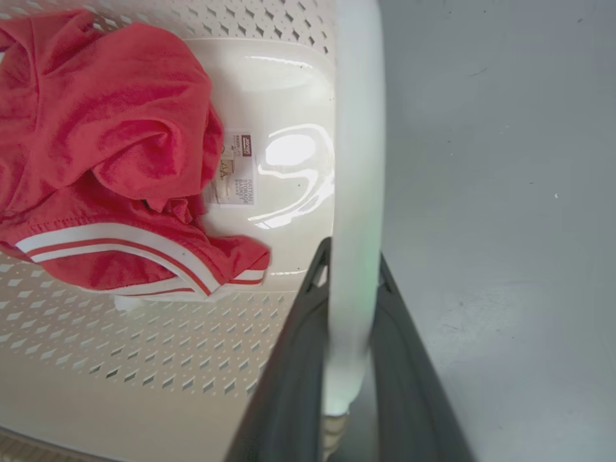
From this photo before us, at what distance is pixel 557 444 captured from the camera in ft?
0.746

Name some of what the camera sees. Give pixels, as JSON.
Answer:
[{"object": "side handle", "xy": [355, 129]}]

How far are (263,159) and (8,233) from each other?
161 millimetres

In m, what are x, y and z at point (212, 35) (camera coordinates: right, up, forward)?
(-0.064, 0.131, 0.216)

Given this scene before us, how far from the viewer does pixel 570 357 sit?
208 mm

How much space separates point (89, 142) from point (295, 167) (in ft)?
0.404

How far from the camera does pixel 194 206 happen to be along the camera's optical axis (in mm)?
246

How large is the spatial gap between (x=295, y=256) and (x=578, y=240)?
7.86 inches

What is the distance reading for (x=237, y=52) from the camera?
8.68 inches

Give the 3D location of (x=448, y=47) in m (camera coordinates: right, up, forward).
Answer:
(0.088, 0.116, 0.188)

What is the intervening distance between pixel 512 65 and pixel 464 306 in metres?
0.165

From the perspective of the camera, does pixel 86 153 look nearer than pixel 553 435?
Yes

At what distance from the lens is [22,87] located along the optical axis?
184 mm

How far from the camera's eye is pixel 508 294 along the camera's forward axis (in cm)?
21.2

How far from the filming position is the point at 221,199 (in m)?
0.248

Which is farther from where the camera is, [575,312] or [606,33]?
[575,312]

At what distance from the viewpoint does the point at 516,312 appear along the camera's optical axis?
0.213m
